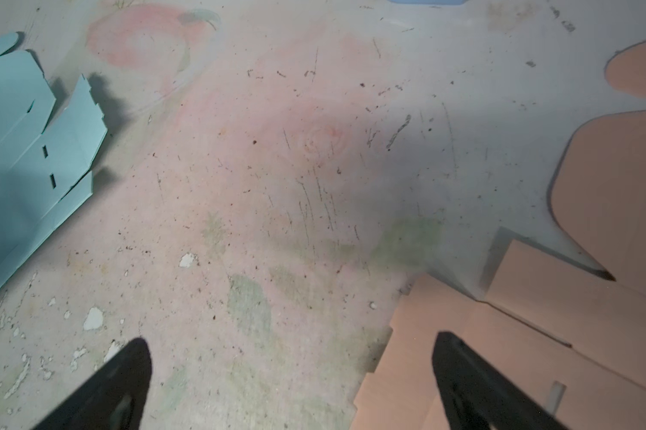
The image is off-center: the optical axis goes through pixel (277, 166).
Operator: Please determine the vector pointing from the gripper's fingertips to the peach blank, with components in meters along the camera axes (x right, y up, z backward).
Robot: (0.191, 0.052, -0.068)
